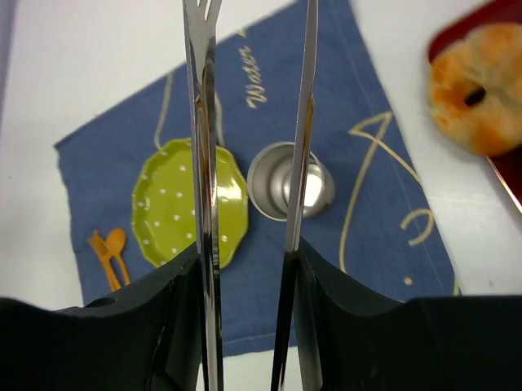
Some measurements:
To back away from the green dotted plate at (x=164, y=220), should the gripper move toward the right or left side of the image? Answer: right
If the photo were rotated 360 degrees, which side would the green dotted plate at (x=164, y=220) end up on, left or right? Answer: left
Suppose a camera move to centre the square red tray at (x=506, y=166) is too large. Which side of centre will the square red tray at (x=506, y=166) end up on, right or left? Answer: left
